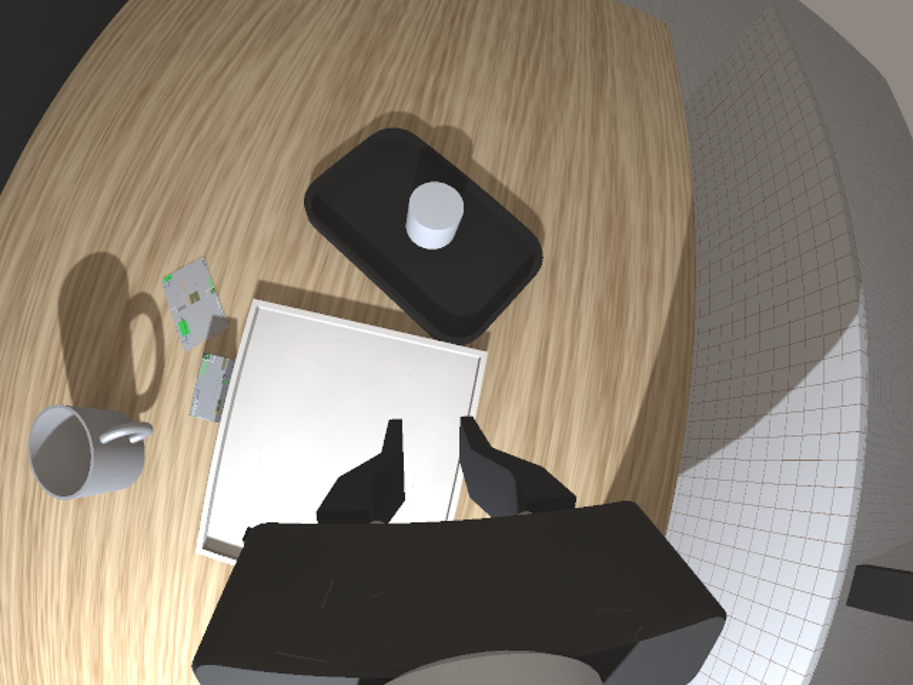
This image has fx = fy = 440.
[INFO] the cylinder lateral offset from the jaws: right by 2.2 cm
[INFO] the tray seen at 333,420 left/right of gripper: left
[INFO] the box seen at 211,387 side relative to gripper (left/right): left
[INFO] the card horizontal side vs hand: left
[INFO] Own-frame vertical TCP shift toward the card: up
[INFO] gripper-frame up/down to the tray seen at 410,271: up by 4.3 cm
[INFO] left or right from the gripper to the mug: left
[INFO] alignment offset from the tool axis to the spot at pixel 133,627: left by 30.4 cm; down by 30.0 cm
